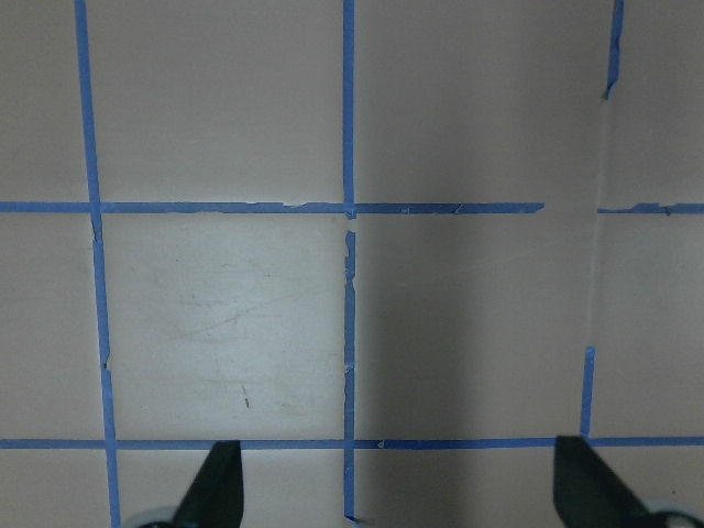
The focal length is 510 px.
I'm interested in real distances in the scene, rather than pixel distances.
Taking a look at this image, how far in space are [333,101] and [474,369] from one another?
0.294 m

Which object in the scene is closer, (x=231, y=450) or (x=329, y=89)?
(x=231, y=450)

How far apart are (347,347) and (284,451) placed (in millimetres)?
128

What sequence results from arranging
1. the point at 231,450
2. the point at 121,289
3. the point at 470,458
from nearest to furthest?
the point at 231,450, the point at 121,289, the point at 470,458

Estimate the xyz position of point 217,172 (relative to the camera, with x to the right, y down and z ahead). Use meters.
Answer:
(-0.130, -0.088, 0.480)

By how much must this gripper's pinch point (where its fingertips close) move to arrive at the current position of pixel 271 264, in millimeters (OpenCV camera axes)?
(-94, -59, 334)

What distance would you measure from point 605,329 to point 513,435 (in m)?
0.142

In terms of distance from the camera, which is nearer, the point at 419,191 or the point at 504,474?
the point at 419,191

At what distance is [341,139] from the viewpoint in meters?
0.478

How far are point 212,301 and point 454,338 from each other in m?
0.241

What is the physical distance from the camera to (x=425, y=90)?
47.2 centimetres

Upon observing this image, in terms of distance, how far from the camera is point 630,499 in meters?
0.111

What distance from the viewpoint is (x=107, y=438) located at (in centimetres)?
51.7

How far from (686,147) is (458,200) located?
223 mm

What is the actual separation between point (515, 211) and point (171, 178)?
32.9 centimetres

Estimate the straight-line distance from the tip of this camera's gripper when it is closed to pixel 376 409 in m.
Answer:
0.368

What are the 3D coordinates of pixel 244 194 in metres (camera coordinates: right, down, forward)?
(-0.105, -0.068, 0.484)

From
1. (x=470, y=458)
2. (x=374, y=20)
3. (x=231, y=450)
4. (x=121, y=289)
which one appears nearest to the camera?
(x=231, y=450)

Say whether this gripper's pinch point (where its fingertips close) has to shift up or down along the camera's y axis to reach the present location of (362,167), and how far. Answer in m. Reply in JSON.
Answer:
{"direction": "up", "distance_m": 0.150}

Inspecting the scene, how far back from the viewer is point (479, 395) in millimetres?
517

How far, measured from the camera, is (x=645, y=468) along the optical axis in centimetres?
53.3

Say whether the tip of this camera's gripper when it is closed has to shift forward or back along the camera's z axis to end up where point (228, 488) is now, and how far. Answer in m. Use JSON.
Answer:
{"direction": "back", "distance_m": 0.029}

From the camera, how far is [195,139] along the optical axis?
0.475m

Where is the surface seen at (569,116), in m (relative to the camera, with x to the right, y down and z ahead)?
(0.201, -0.141, 0.478)

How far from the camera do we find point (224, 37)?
46.2 centimetres

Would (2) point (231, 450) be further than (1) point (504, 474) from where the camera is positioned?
No

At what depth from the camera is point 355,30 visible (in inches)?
18.25
